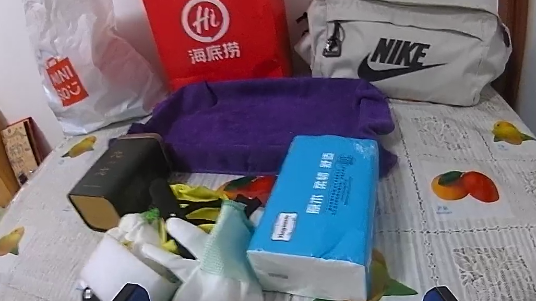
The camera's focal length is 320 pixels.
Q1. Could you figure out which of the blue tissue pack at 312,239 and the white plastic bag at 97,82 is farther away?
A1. The white plastic bag, it's more distant.

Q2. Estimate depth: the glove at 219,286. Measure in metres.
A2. Around 0.223 metres.

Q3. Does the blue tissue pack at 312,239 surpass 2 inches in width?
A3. yes

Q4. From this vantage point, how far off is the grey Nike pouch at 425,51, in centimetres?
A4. Roughly 43.2 centimetres from the viewpoint.

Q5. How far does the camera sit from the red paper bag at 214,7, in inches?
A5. Looks like 18.0 inches.

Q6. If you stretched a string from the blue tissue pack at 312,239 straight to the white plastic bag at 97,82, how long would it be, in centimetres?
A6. approx 49.0 centimetres

